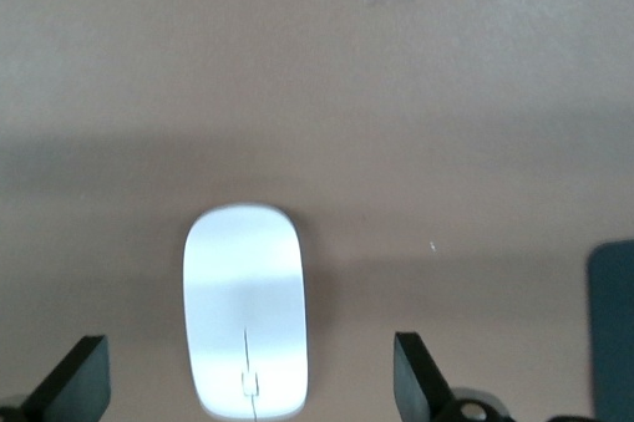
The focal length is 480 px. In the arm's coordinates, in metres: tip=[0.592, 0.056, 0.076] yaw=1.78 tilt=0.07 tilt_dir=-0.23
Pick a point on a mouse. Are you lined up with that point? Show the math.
Mouse: pixel (247, 310)
Where the gripper would land: (267, 268)
Gap right in the image ≈ -0.010 m
Gap up in the image ≈ -0.021 m
Image right, in the arm's axes = (cos(yaw), sin(yaw)) = (cos(1.78), sin(1.78)) = (-0.208, 0.978)
Image up, in the arm's axes = (-sin(yaw), cos(yaw)) = (-0.978, -0.208)
Move = gap right × image right + gap up × image up = -0.010 × (-0.208, 0.978) + (-0.021) × (-0.978, -0.208) = (0.023, -0.005) m
Goal = tip + move = (0.592, 0.056) + (0.023, -0.005) = (0.615, 0.051) m
Distance to move = √(0.023² + (-0.005)²) = 0.024 m
Lined up (within 0.02 m)? 0.024 ≥ 0.02, so no
